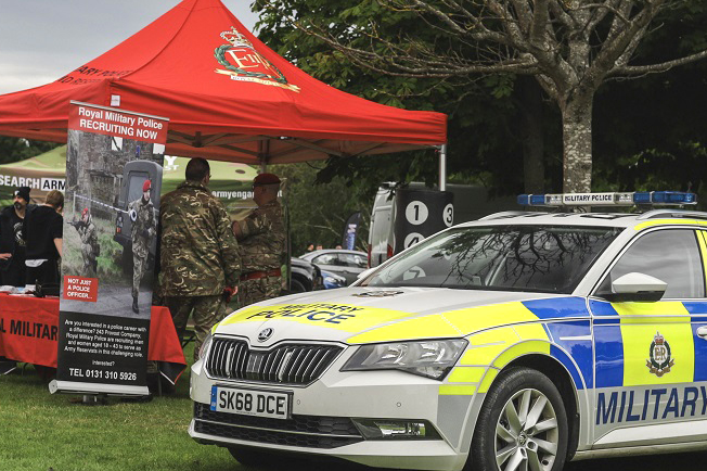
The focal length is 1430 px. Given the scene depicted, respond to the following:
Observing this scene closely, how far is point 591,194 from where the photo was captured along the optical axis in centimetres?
978

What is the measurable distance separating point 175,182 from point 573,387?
19.3m

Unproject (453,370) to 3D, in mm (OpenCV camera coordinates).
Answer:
(519, 699, 7393)

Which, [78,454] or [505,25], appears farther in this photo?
[505,25]

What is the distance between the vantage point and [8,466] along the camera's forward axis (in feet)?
27.4

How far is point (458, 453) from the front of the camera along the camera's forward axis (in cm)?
741

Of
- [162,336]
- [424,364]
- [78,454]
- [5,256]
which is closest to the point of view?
[424,364]

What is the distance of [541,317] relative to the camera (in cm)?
789

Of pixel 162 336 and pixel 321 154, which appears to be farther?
pixel 321 154

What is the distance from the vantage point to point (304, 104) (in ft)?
42.1

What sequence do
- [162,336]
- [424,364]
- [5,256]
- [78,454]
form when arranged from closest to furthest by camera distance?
1. [424,364]
2. [78,454]
3. [162,336]
4. [5,256]

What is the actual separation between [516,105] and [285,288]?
3.58m

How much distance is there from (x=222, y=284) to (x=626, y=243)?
467 cm

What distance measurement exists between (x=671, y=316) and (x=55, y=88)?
6.19m

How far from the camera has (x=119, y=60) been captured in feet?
42.9

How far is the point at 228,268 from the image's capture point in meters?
12.5

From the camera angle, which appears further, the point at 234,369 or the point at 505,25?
the point at 505,25

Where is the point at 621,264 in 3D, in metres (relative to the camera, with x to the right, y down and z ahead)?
(1.60, 0.17, 8.57)

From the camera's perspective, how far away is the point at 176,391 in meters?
12.9

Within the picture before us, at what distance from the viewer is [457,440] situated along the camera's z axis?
7399 mm

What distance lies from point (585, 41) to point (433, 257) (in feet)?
15.0

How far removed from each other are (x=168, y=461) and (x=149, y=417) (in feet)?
7.30

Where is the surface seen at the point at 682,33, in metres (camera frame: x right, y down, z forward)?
(3.50, -2.15, 15.37)
